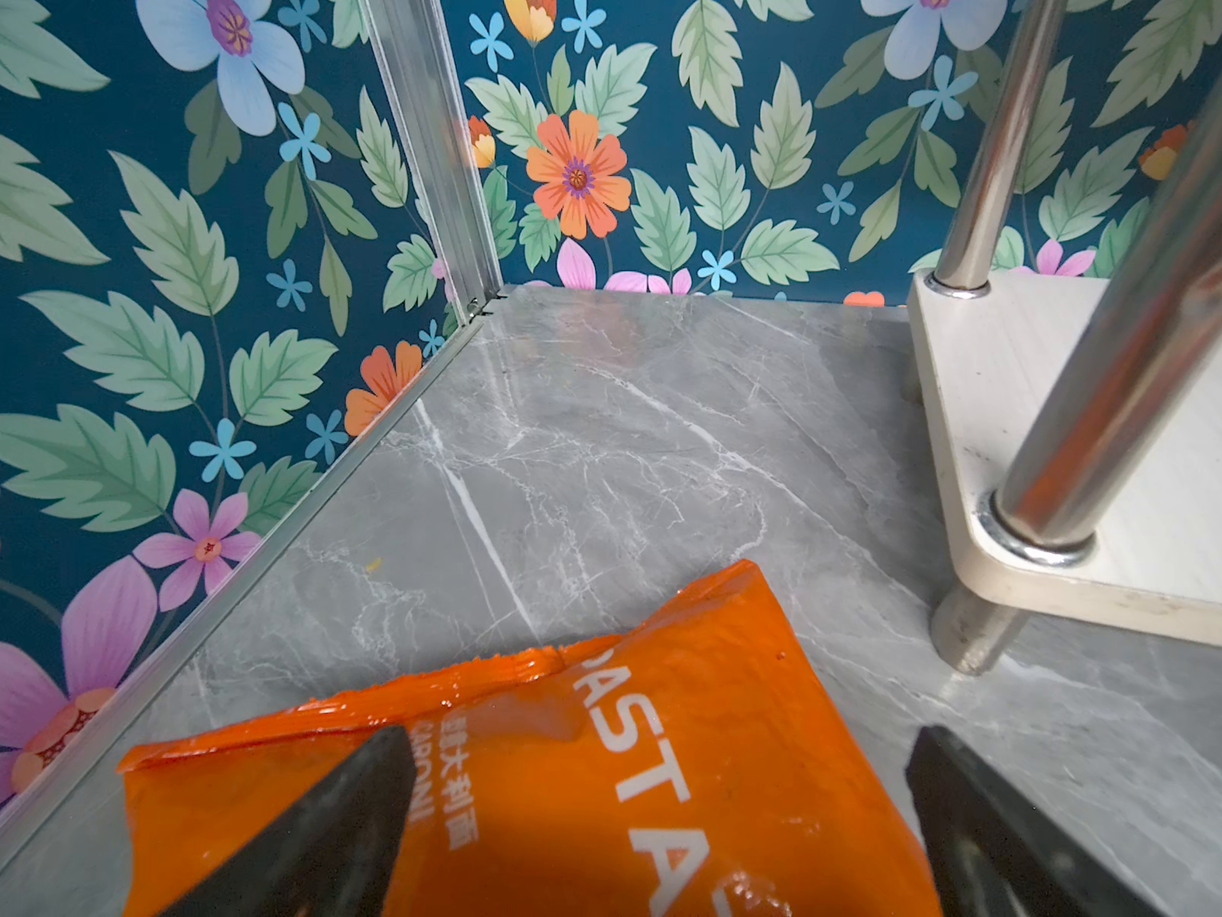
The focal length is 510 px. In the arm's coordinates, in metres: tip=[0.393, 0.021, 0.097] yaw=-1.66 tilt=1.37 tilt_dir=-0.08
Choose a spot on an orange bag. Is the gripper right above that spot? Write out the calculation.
Orange bag: pixel (564, 776)
Going straight down, the gripper lands at: (665, 821)
Gap right in the picture ≈ -0.023 m
Gap up in the picture ≈ 0.007 m
Picture right, in the arm's axes = (cos(yaw), sin(yaw)) = (cos(-1.66), sin(-1.66)) = (-0.089, -0.996)
Picture up, in the arm's axes = (-sin(yaw), cos(yaw)) = (0.996, -0.089)
Move = gap right × picture right + gap up × picture up = -0.023 × (-0.089, -0.996) + 0.007 × (0.996, -0.089) = (0.009, 0.022) m
Goal = tip + move = (0.393, 0.021) + (0.009, 0.022) = (0.402, 0.043) m
Length of the move = √(0.009² + 0.022²) = 0.024 m
Lined up (within 0.02 m)? 0.024 ≥ 0.02, so no
